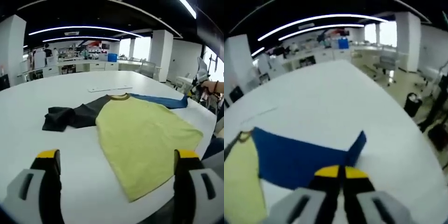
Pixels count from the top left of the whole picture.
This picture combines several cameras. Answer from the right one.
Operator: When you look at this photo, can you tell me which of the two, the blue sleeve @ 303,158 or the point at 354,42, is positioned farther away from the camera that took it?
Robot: The point at 354,42
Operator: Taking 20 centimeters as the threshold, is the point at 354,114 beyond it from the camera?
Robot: Yes
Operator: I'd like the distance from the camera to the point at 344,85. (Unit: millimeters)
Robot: 434 millimeters
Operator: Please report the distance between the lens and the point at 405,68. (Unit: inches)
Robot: 103.9 inches
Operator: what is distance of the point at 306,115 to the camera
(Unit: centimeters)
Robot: 31.3 centimeters
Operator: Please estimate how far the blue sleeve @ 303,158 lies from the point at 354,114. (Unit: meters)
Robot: 0.188 meters
